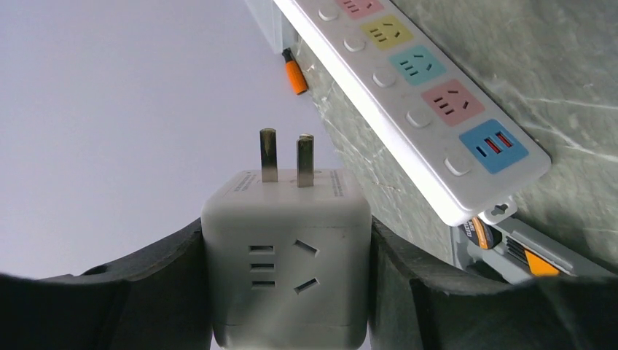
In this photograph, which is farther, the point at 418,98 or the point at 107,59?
the point at 107,59

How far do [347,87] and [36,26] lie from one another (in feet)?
1.90

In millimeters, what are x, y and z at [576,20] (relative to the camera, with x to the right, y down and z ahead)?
(136, -80, 158)

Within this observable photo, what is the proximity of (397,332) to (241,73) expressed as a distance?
594mm

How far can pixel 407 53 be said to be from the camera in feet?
0.81

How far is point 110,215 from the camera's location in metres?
0.57

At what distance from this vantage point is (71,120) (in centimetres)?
54.0

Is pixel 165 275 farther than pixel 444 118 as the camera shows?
No

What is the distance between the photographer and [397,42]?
253 millimetres

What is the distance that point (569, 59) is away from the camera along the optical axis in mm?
169

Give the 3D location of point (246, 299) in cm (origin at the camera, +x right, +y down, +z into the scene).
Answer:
(-2.1, 4.2, 10.7)

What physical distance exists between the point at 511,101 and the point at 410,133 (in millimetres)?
74

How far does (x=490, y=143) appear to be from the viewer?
20.9 centimetres

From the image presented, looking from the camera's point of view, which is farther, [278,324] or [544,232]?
[544,232]

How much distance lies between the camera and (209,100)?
596 mm

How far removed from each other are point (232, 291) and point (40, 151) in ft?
2.01

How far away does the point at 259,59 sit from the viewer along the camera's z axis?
0.61m

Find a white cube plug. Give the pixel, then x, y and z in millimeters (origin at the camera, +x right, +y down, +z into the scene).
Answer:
(286, 255), at (-7, 26, 103)
